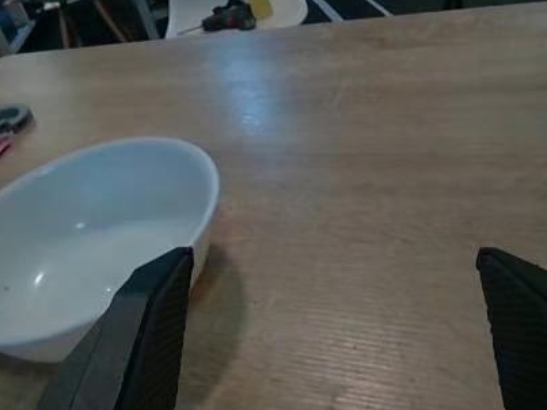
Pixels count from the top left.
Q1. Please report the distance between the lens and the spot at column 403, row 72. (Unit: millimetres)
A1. Looks like 468 mm.

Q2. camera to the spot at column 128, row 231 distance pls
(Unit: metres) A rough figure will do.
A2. That's 0.33 m.

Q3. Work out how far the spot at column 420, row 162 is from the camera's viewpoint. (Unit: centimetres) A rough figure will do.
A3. 36 cm from the camera.

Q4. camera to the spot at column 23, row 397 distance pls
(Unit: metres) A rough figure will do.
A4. It's 0.27 m away.

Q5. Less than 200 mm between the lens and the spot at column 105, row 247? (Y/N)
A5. N.

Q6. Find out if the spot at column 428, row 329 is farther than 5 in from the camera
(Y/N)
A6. Y.

